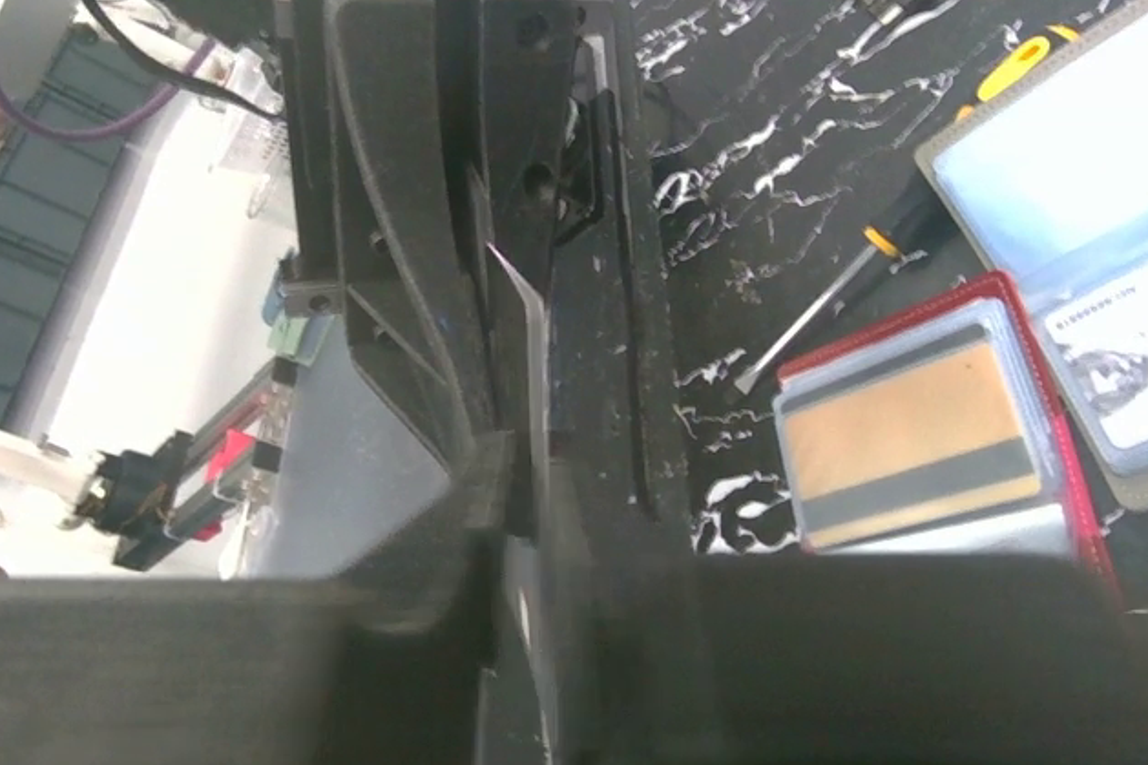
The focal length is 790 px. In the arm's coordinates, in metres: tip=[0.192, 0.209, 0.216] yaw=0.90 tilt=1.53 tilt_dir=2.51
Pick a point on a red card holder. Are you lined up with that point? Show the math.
Red card holder: at (990, 287)
Going straight down, the gripper lands at: (971, 644)
Offset right in the image ~ 0.054 m
Offset up in the image ~ 0.113 m
Image right, in the arm's axes = (cos(yaw), sin(yaw)) = (cos(0.90), sin(0.90)) = (0.622, 0.783)
Image up, in the arm's axes = (-sin(yaw), cos(yaw)) = (-0.783, 0.622)
Move = offset right * image right + offset up * image up = 0.054 * (0.622, 0.783) + 0.113 * (-0.783, 0.622) = (-0.055, 0.113) m
Target = tip + move = (0.192, 0.209) + (-0.055, 0.113) = (0.137, 0.322) m
Length of the move = sqrt((-0.055)**2 + 0.113**2) = 0.126 m
Lined up (within 0.02 m)? 0.126 >= 0.02, so no
